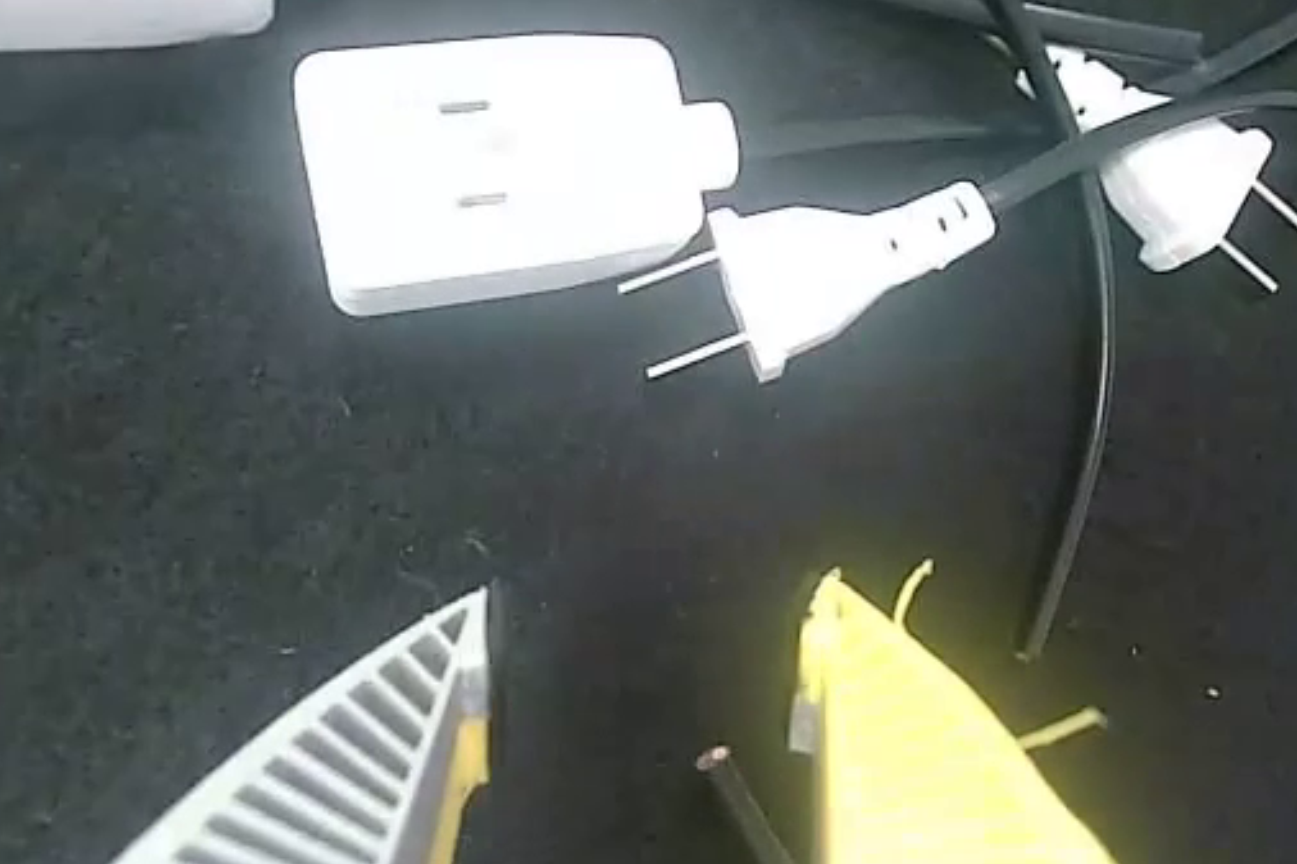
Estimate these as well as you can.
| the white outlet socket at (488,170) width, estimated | 1.3 in |
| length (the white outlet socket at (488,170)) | 2.2 in |
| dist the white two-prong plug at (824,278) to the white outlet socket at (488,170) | 1.9 in |
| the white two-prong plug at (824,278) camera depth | 6.3 in |
